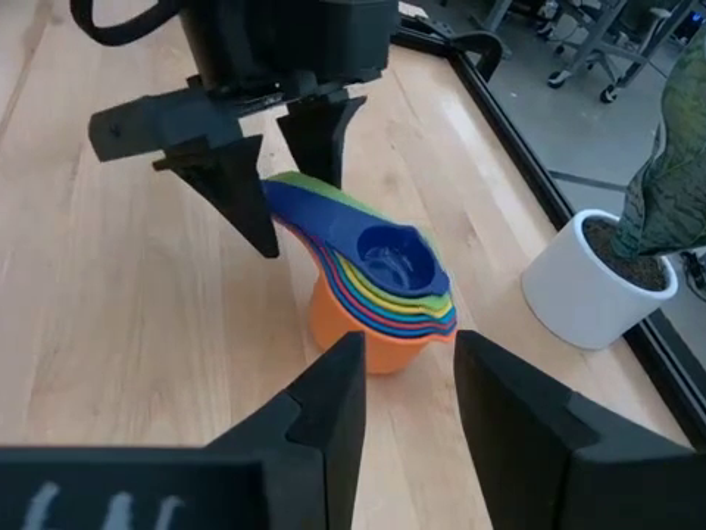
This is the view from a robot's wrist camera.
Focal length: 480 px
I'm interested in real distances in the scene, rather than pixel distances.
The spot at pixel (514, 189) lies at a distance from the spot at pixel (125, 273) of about 39.4 cm.
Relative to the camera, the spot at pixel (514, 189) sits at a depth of 51.1 cm.
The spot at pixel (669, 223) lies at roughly 31.1 cm from the camera.
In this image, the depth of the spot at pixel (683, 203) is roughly 29.5 cm.
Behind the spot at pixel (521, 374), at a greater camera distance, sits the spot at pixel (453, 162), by 42.1 cm.
